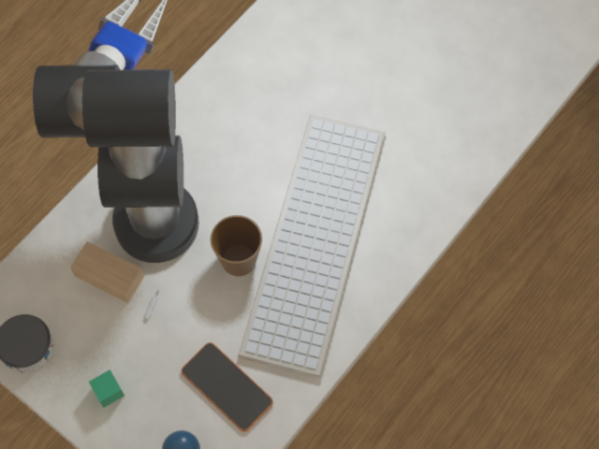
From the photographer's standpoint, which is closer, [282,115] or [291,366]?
[291,366]

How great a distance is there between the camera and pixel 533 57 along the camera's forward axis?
75.66 inches

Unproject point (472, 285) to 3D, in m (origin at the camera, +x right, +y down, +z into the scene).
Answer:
(0.404, 0.144, 2.601)

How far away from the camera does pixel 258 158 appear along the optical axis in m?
1.842

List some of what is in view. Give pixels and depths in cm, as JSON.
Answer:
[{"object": "block", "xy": [107, 271], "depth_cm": 171.9}, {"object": "cube", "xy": [106, 388], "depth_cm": 165.1}]

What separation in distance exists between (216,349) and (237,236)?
182mm

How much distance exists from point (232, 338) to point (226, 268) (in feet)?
0.354

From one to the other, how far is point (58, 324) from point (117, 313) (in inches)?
3.63

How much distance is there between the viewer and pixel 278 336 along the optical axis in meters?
1.708

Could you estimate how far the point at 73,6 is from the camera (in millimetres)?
2895

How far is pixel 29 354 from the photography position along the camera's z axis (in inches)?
65.86

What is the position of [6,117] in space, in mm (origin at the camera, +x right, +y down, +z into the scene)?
(-731, -267, 2766)

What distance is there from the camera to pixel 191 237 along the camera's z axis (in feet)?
5.755

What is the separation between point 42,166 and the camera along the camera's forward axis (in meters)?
2.713

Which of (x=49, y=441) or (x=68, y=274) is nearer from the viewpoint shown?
(x=68, y=274)

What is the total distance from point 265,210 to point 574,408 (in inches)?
41.43

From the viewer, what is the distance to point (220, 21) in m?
2.879

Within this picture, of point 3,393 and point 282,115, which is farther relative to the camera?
point 3,393
